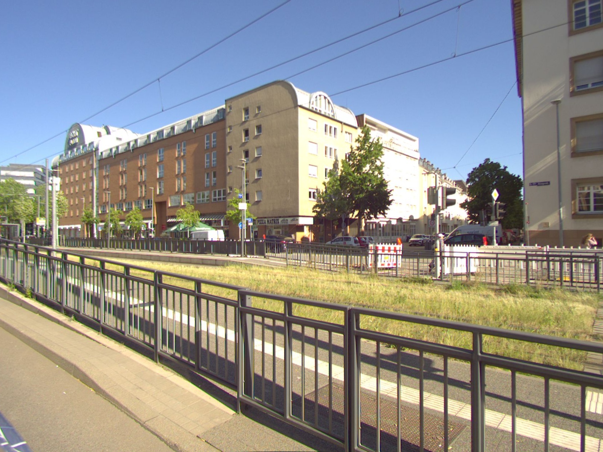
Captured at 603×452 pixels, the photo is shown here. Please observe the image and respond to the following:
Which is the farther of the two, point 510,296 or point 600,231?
point 600,231

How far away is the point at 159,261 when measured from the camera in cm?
2044

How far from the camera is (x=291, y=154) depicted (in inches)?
1714

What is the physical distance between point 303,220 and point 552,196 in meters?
26.4

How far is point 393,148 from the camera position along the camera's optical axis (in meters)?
63.7

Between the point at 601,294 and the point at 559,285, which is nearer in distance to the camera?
the point at 601,294

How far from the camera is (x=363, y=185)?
42.5 m

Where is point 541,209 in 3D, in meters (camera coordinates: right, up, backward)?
(13.14, 0.88, -21.18)

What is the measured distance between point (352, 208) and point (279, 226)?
374 inches

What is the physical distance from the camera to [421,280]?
37.3 feet

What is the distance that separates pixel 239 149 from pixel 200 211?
12335mm

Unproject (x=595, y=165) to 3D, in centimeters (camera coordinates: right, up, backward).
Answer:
(1492, 301, -1973)

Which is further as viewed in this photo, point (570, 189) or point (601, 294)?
point (570, 189)

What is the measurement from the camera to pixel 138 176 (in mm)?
68447

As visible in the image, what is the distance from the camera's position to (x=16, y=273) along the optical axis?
7382 millimetres

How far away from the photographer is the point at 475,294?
29.6 feet

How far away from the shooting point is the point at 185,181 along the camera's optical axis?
58429 mm

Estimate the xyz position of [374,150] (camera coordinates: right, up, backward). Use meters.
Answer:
(8.65, 8.75, -45.30)

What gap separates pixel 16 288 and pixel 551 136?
24.3 m

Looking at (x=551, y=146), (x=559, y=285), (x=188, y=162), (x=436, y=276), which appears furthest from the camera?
(x=188, y=162)

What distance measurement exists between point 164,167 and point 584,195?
56.7 m

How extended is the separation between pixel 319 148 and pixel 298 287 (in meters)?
37.4

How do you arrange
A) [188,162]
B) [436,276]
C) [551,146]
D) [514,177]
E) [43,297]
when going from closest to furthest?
[43,297] < [436,276] < [551,146] < [514,177] < [188,162]
